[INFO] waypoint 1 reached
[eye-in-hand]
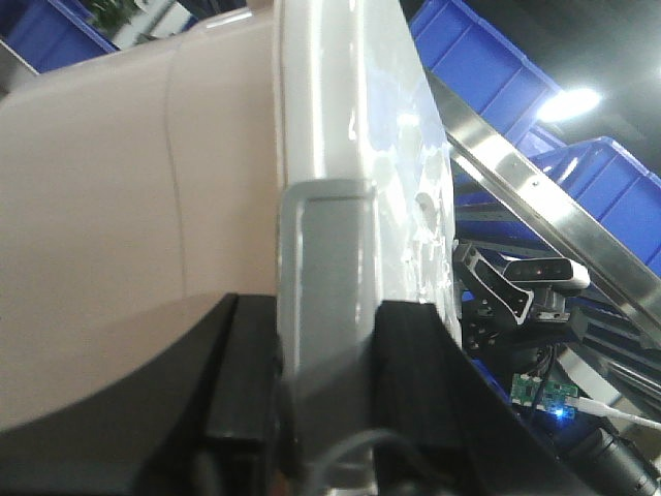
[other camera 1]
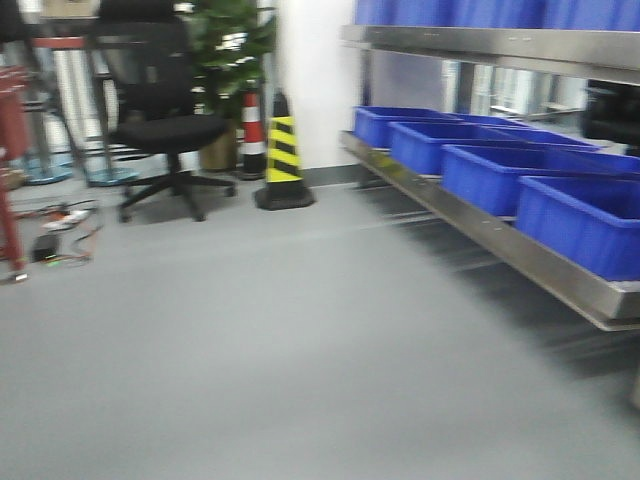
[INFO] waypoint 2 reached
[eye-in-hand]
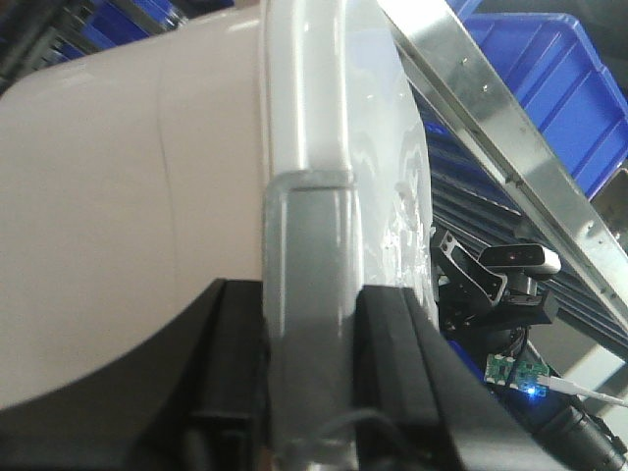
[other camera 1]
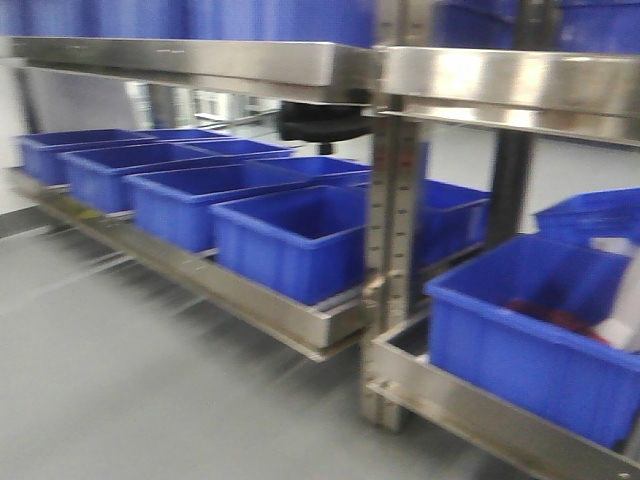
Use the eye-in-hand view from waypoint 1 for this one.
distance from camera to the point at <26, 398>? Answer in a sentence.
The point at <26, 398> sits about 16.1 cm away.
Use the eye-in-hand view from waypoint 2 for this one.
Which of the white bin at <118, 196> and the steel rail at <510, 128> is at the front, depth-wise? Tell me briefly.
The white bin, I think.
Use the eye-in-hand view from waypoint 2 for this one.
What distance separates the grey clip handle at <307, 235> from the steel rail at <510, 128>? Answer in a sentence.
The distance is about 68.8 cm.
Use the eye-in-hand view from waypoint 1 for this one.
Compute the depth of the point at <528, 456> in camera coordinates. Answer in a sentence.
It's about 6.9 cm away.
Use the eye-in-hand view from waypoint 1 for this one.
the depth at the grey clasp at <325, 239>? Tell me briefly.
Maybe 10.0 cm.
